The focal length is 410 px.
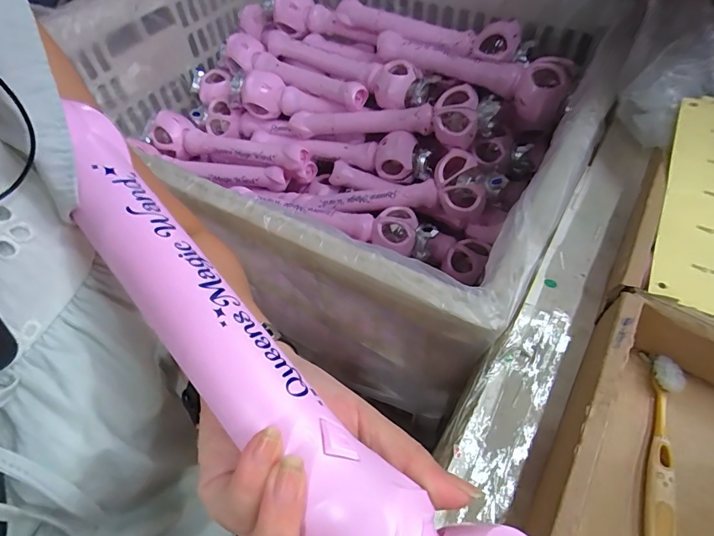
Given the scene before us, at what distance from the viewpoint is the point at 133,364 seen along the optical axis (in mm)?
218

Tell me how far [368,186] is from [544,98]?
0.31 meters

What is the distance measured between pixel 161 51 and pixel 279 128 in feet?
0.97

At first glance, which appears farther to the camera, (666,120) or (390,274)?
(666,120)

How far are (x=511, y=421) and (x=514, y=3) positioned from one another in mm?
664

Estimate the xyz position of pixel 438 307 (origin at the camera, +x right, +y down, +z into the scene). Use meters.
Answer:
(0.061, 0.029, 0.308)

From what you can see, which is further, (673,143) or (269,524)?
(673,143)

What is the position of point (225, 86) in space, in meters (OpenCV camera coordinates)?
(-0.276, -0.381, 0.865)

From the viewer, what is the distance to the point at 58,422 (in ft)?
0.62

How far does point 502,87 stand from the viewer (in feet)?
2.10

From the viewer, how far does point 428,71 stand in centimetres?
70.4

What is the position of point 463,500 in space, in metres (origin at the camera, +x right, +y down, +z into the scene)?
(0.042, 0.092, 0.163)

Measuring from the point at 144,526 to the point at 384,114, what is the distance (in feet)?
2.15

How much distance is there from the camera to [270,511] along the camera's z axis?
0.14 m

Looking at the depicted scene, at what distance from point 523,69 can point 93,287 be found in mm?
652

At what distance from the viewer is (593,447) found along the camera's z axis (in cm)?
22.6

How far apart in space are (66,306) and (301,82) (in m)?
0.68

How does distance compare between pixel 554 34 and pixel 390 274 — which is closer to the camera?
pixel 390 274

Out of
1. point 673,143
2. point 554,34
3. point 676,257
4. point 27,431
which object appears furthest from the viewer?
point 554,34

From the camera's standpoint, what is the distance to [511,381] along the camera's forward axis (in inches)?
11.97

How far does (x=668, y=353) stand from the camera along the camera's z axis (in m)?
0.29

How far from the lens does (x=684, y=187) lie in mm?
334

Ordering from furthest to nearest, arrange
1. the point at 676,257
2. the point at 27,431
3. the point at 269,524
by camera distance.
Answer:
the point at 676,257, the point at 27,431, the point at 269,524
